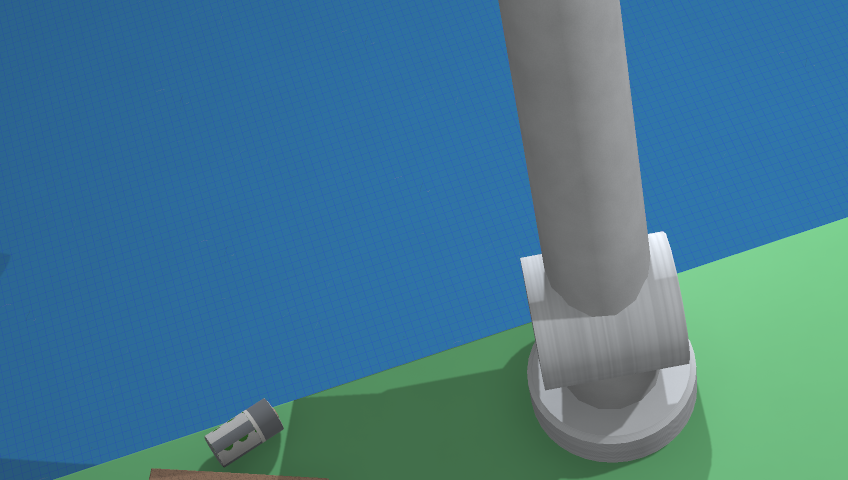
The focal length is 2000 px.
For the surface at (643, 173) and the battery at (244, 432), whose distance to the camera is larger?
A. the surface at (643, 173)
B. the battery at (244, 432)
A. the surface at (643, 173)
how about the surface at (614, 49), is it farther than 8.5 ft from the camera
A. Yes
B. No
B. No
Need the farther of the surface at (402, 201) and the surface at (561, 321) from the camera.
A. the surface at (561, 321)
B. the surface at (402, 201)
B. the surface at (402, 201)
Can you estimate how far the surface at (614, 49) is from the surface at (643, 173)?
A. 3 ft
B. 2 ft
C. 5 ft
D. 4 ft
D. 4 ft
Judging from the image, how far is the surface at (402, 201) from the battery at (244, 432)? Give it in feet. Round it.
3 ft
